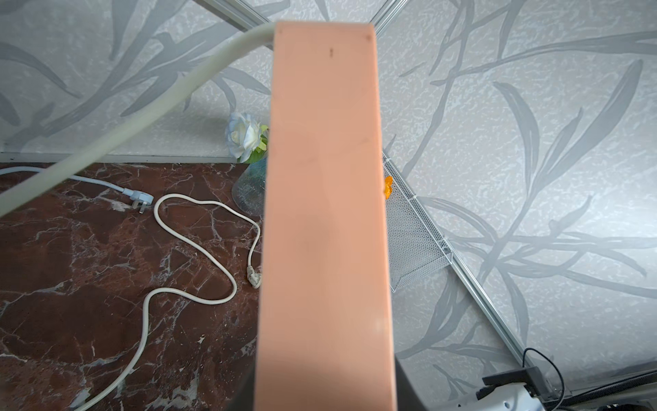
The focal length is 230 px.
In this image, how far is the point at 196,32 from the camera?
0.430 meters

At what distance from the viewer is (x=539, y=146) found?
0.554 metres

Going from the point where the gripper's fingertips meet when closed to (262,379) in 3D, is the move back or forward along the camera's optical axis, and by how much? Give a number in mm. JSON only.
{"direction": "back", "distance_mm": 44}

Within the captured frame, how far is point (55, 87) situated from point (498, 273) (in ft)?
3.294

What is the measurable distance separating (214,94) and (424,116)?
567 millimetres

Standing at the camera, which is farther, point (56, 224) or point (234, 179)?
point (234, 179)

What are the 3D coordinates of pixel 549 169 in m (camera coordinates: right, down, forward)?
(0.534, -0.078, 0.550)

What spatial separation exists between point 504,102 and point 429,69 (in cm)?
20.6

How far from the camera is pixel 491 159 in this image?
60.2cm

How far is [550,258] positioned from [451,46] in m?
0.566

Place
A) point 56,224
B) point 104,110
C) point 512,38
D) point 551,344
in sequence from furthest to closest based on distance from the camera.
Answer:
point 551,344
point 512,38
point 104,110
point 56,224

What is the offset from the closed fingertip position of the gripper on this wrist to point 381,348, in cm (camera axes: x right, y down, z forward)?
(1.2, -2.0, -4.4)

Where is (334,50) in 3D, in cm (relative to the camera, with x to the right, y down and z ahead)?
(0.2, -4.2, 6.7)

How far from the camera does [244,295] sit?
1.789ft

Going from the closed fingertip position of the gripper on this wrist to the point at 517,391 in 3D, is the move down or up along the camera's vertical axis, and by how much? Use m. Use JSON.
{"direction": "down", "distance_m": 0.180}

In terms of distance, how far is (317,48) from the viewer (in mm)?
67

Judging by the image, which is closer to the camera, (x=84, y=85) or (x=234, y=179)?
(x=84, y=85)

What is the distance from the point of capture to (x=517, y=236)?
23.45 inches

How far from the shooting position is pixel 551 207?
55.7cm

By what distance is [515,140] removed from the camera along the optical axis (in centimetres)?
57.3

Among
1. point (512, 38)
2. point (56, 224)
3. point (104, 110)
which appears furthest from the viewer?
point (512, 38)

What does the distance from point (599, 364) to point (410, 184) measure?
1.960ft

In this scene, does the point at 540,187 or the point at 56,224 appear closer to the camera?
the point at 56,224

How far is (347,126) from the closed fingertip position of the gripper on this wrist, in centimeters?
7.8

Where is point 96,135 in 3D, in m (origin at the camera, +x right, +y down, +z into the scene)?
(-0.467, -0.131, 0.465)

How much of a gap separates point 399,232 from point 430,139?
0.271m

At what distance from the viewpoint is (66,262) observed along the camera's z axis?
0.362 m
